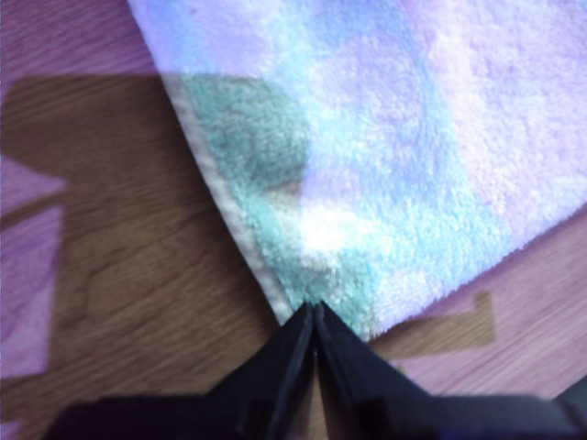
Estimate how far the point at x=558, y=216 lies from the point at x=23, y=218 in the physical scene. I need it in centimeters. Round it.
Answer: Roughly 17 centimeters in a straight line.
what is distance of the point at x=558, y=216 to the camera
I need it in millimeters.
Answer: It's 149 millimeters away.
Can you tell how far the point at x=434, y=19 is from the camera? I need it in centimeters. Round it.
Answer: It's 15 centimeters away.
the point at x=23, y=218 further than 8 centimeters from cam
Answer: Yep
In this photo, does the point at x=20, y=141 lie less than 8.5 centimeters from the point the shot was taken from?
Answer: Nope
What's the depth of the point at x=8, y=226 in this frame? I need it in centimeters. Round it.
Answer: 12 centimeters or so.
